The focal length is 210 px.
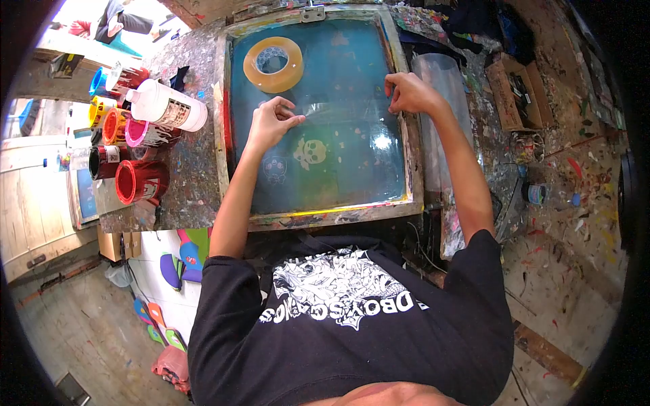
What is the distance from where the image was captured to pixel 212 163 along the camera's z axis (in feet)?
1.55

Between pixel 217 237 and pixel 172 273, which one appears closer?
pixel 217 237

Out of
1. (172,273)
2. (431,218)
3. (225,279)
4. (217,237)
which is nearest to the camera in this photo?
(225,279)

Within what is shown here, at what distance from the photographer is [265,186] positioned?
47.1 cm

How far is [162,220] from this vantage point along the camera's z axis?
500 mm

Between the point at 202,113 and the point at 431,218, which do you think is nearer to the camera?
the point at 202,113

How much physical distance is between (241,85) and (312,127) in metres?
0.22

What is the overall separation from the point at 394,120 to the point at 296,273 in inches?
15.39

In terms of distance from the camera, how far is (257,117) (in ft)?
1.23

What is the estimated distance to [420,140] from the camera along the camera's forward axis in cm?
40.5

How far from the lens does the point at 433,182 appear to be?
43.8 centimetres

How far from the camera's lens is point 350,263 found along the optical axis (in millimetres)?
347

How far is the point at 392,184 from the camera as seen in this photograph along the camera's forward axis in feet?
1.49

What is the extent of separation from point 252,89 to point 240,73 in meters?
0.06

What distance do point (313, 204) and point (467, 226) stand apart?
33.0 cm

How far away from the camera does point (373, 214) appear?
43.5 centimetres

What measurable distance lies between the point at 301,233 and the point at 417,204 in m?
0.27

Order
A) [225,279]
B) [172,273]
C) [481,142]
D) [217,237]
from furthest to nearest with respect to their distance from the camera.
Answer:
[172,273] → [481,142] → [217,237] → [225,279]

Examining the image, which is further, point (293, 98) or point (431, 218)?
point (431, 218)

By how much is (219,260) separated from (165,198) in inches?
12.70

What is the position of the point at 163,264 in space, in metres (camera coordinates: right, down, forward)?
(-1.108, 0.457, 1.146)

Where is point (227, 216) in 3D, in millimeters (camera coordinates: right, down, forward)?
(-166, 28, 359)

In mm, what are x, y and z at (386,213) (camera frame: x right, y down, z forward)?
(149, 26, 433)
